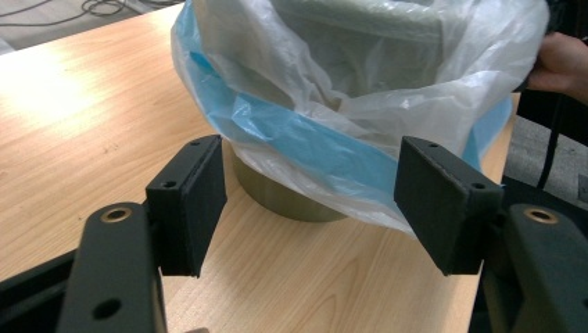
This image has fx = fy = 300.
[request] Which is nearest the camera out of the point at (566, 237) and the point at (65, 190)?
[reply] the point at (566, 237)
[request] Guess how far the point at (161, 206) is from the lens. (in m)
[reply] 0.074 m
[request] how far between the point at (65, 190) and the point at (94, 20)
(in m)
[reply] 1.925 m
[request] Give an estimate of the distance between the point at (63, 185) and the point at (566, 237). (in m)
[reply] 0.341 m
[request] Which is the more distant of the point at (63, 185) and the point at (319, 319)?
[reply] the point at (63, 185)
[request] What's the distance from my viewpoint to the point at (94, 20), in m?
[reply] 1.713 m
